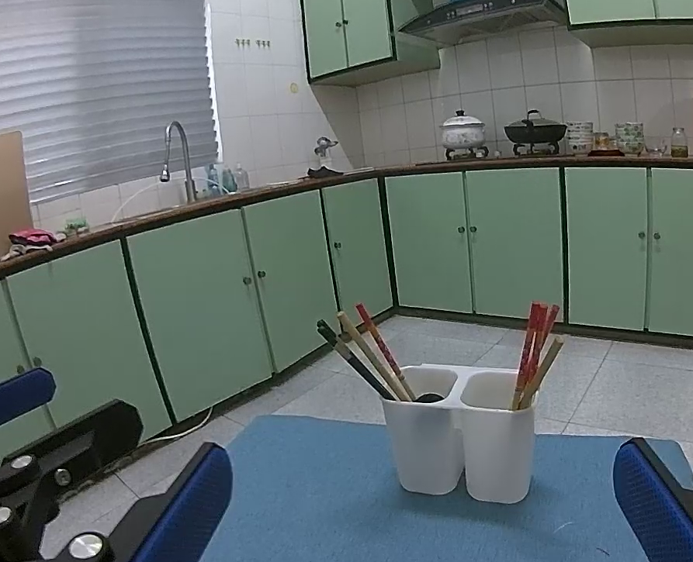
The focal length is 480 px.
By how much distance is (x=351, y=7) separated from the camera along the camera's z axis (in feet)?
7.671

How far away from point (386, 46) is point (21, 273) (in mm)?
1982

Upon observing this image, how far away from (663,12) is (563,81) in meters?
0.784

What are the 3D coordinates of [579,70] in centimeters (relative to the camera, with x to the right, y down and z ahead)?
(114.0, -110.6, 205.3)

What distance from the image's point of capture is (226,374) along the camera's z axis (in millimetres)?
1765

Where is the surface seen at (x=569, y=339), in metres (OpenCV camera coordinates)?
(0.964, 0.252, 1.896)

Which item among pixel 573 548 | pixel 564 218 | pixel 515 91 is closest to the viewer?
pixel 573 548

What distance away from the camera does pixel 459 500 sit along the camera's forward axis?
0.447 meters

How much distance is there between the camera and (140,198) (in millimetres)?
1998

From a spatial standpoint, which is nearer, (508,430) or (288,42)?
(508,430)

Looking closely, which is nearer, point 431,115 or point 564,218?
point 564,218

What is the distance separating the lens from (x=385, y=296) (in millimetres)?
2501

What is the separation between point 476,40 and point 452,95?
1.201ft

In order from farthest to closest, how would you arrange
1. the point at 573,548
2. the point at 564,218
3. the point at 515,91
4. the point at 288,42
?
1. the point at 288,42
2. the point at 515,91
3. the point at 564,218
4. the point at 573,548

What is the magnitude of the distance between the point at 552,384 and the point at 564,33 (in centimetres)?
177.6

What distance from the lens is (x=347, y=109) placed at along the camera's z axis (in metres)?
2.965

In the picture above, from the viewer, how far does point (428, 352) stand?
6.721 feet

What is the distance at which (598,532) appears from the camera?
1.154ft

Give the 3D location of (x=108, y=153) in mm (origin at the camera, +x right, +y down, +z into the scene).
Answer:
(-1063, -563, 1861)

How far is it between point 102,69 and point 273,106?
1015mm

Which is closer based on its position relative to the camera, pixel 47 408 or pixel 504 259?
pixel 47 408

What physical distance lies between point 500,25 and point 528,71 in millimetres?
310

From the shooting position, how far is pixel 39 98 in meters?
1.587
